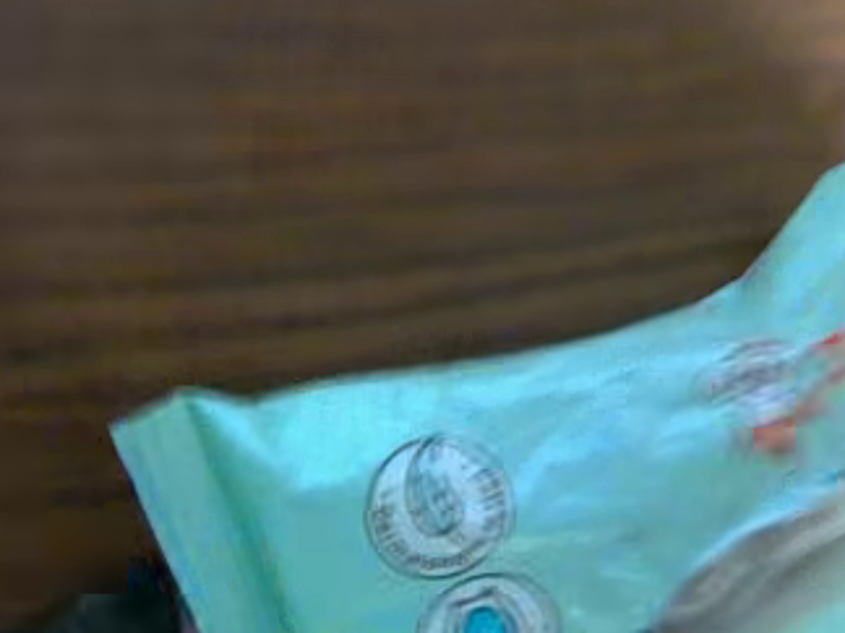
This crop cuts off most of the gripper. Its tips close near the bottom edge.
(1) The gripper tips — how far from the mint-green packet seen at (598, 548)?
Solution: about 0.011 m
